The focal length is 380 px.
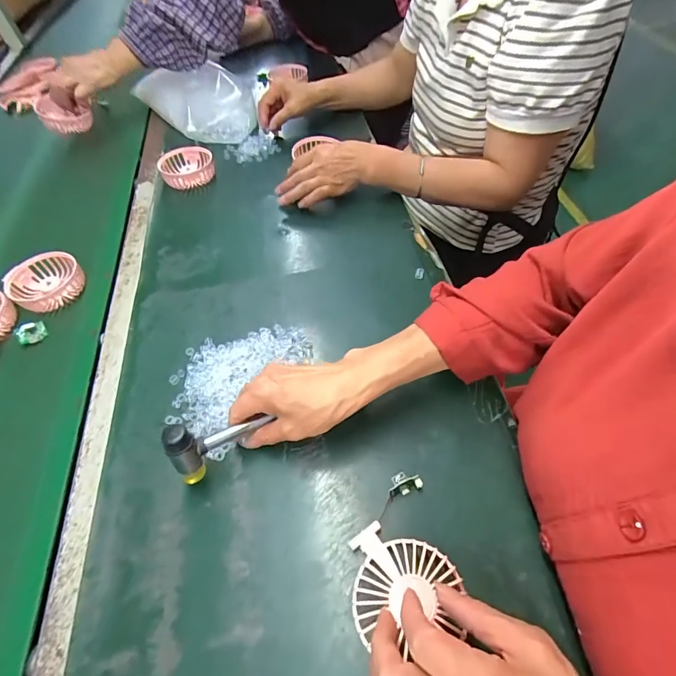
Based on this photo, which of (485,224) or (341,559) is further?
(485,224)

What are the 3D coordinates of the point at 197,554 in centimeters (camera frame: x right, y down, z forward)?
(-12.1, 18.7, 33.0)

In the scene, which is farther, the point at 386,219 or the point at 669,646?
the point at 386,219

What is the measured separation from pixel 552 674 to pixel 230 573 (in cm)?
23.9

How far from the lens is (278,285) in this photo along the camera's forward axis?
1.659 ft

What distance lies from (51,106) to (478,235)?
0.793 metres

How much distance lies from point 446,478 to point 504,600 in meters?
0.101

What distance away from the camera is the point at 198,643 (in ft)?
0.959

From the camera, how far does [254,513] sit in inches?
13.61

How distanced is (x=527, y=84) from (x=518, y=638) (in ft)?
1.802

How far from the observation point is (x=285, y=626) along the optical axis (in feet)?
0.978

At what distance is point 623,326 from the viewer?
0.257m

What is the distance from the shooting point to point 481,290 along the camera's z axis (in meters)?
0.352

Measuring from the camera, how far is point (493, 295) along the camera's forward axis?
13.44 inches

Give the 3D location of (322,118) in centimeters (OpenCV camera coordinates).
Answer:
(-3.0, -42.8, 76.4)

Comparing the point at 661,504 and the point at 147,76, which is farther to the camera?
the point at 147,76

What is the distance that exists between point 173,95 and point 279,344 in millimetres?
584

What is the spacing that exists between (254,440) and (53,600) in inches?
7.98

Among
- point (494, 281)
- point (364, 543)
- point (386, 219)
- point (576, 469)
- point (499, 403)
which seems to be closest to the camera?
point (576, 469)

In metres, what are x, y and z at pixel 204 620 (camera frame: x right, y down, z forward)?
(-0.105, 0.224, 0.302)

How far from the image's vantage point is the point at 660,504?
0.202m

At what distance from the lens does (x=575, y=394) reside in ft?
0.933

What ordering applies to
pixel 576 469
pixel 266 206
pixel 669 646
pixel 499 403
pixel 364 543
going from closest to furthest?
1. pixel 669 646
2. pixel 576 469
3. pixel 364 543
4. pixel 499 403
5. pixel 266 206
